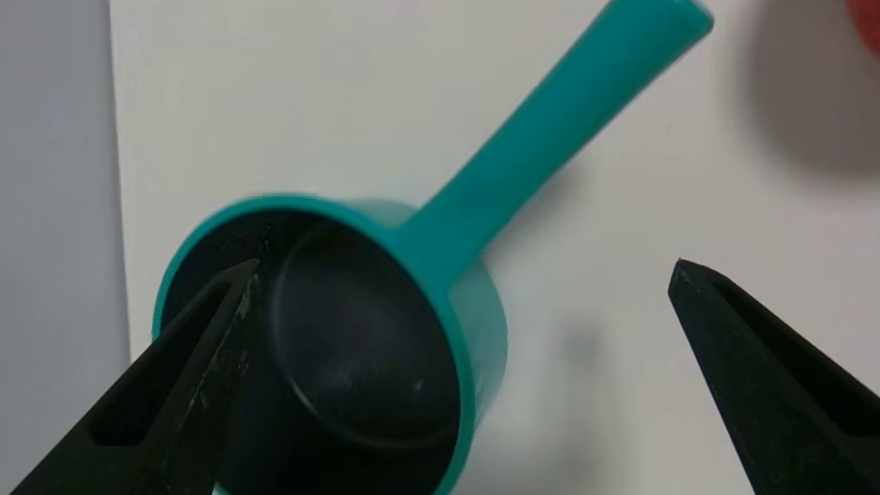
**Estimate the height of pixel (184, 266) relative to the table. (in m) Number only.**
0.067

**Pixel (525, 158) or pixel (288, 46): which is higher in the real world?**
pixel (525, 158)

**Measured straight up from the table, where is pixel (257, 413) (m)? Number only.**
0.034

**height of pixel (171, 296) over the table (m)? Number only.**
0.068

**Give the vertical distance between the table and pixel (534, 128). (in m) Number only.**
0.078

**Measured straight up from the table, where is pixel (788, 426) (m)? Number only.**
0.113

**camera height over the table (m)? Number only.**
0.203

